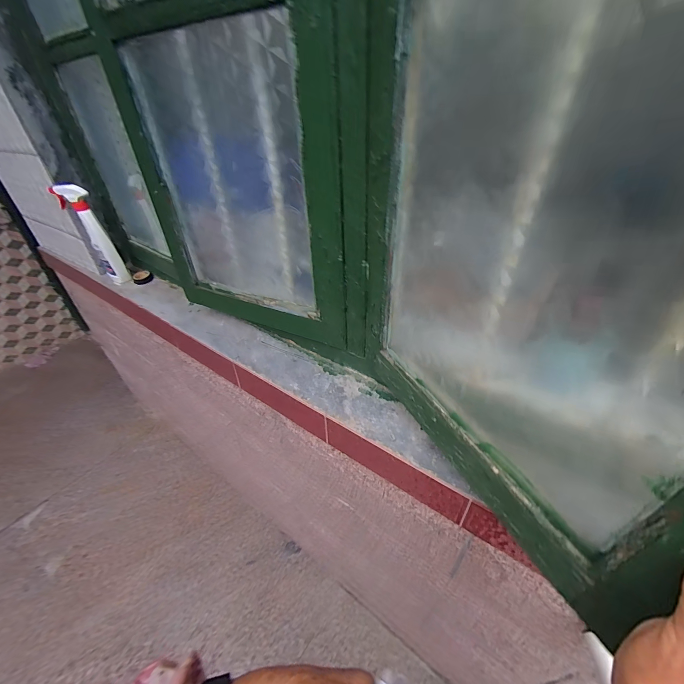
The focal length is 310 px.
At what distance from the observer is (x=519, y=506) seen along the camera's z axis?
0.943 ft

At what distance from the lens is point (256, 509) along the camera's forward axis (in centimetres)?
133.5

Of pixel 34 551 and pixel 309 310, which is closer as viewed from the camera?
pixel 309 310

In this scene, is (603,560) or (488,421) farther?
(488,421)

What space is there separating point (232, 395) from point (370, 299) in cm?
44.7

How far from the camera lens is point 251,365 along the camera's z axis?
62.0cm

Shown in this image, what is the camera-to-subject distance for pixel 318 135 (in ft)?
1.222

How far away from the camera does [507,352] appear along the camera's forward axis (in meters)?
0.444

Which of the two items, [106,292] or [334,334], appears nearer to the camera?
[334,334]

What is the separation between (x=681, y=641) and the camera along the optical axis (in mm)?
168

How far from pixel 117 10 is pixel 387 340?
1.847 feet

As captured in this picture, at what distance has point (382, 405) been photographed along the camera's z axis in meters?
0.516

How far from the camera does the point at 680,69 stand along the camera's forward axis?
234 mm

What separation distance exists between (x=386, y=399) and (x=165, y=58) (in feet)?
1.906

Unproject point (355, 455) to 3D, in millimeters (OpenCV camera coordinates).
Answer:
(23, 187, 515)

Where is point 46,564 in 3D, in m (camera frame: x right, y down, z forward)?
(-1.171, 0.884, 1.243)

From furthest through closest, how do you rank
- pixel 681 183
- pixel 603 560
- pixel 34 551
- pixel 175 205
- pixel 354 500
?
pixel 34 551, pixel 354 500, pixel 175 205, pixel 681 183, pixel 603 560

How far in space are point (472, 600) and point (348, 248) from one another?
63.8 centimetres

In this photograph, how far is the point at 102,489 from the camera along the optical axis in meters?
1.468

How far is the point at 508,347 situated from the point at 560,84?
289mm

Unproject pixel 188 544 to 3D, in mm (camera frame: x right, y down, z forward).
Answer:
(-615, 808, 1252)

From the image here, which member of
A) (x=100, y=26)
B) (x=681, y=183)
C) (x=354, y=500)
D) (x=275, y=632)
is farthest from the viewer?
(x=275, y=632)

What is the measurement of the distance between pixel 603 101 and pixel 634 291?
18.5 cm
